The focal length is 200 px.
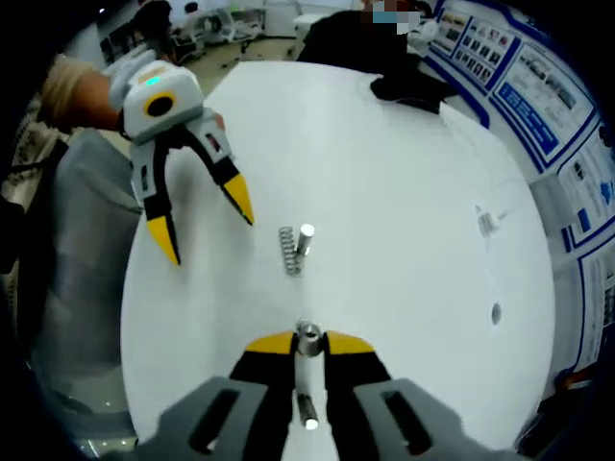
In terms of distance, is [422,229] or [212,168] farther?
[422,229]

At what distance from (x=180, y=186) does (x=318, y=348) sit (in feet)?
0.881

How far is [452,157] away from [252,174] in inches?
16.61

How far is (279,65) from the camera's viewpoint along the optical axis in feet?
1.370

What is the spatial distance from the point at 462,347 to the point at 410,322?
0.118 metres

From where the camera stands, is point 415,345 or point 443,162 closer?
point 415,345

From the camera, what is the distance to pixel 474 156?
0.387m

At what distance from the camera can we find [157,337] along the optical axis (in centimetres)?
16.5

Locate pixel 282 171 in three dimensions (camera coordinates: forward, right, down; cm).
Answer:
(26.7, -3.8, -9.1)

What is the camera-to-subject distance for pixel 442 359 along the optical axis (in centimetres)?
19.6

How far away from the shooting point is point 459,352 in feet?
0.657

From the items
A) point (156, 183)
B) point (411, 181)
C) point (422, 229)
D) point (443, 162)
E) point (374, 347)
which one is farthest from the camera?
point (443, 162)

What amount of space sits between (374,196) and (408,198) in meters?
0.062

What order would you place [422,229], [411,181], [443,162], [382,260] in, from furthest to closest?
[443,162], [411,181], [422,229], [382,260]

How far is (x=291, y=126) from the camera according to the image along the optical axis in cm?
30.6

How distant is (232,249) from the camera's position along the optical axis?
0.717ft

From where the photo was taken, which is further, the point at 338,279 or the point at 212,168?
the point at 338,279

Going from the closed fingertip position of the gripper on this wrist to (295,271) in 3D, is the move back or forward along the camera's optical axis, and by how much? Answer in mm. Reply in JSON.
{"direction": "forward", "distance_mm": 93}

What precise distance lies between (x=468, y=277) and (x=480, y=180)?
0.923 ft

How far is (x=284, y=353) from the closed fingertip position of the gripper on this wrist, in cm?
5.3

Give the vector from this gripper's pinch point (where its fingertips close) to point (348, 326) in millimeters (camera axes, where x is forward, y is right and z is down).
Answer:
(78, 37, 35)

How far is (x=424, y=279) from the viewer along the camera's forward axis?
235 millimetres

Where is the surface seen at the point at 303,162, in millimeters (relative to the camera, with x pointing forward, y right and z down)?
(277, -11, -107)

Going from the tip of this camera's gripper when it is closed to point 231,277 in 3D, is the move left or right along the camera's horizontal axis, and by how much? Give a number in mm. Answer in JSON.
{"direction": "left", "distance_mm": 91}

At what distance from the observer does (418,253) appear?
248 millimetres

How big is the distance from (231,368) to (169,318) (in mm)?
90

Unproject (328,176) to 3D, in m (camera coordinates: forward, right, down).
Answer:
(0.274, 0.024, -0.086)
